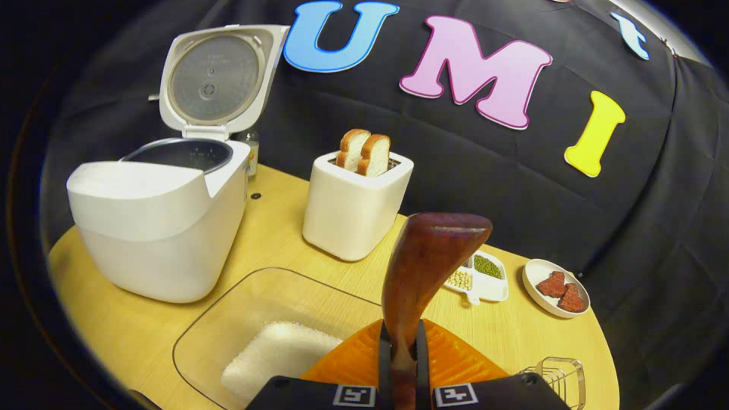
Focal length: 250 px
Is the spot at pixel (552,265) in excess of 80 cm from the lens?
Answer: no
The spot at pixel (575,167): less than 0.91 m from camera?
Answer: yes
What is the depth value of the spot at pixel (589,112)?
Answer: 41.3 cm
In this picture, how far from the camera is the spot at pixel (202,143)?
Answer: 34.2 cm
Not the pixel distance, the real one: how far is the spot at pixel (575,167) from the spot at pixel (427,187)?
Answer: 45.8 cm
